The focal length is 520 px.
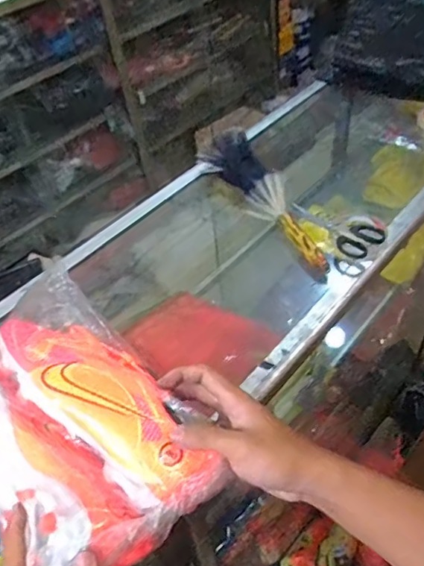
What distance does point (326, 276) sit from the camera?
718mm

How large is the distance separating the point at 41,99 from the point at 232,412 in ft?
5.987

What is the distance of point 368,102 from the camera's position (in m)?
1.206

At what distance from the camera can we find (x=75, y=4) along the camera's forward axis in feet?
6.225

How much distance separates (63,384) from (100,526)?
0.431ft

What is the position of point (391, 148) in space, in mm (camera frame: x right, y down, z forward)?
(422, -307, 1235)

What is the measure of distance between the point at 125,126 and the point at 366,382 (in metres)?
1.472

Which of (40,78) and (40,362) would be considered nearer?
(40,362)

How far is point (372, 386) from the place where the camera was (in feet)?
4.783

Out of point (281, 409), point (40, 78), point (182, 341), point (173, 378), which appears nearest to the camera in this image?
point (173, 378)

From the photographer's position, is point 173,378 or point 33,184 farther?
point 33,184

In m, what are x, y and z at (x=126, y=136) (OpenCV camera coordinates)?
(-0.348, -0.591, 2.301)

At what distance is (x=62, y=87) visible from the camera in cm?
203.3

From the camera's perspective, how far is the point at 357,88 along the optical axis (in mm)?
1201

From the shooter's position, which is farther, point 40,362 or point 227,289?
point 227,289

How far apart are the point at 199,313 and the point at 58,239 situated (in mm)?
1367

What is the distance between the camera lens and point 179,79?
247.9cm

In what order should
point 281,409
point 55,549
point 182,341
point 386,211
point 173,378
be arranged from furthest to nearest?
point 386,211 → point 182,341 → point 281,409 → point 173,378 → point 55,549

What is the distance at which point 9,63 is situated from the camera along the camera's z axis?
1849mm

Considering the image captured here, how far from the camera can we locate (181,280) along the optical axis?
2.418 metres

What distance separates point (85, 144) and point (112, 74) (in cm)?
27.9

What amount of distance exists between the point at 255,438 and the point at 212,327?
1.481 feet

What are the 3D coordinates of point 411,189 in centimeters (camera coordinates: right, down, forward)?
(49.0, -22.4, 127.3)
